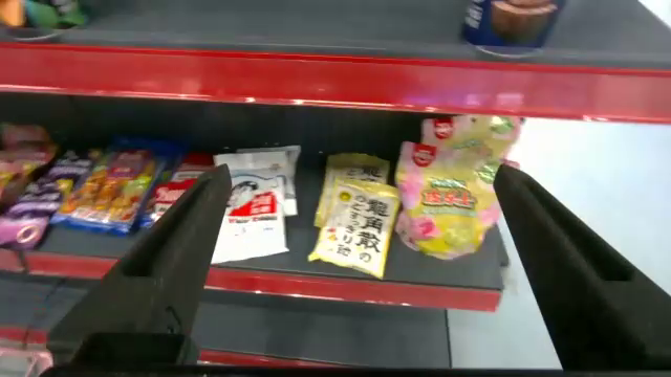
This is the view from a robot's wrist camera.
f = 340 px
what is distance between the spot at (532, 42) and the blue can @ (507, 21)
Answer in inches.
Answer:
1.0 in.
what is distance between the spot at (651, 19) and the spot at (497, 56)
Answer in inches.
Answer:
6.2 in.
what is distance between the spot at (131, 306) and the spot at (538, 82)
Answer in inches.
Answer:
11.7 in.
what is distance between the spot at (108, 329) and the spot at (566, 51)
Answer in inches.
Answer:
12.6 in.
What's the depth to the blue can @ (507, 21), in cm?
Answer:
24.0 cm.
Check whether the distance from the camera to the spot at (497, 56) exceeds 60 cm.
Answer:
No.
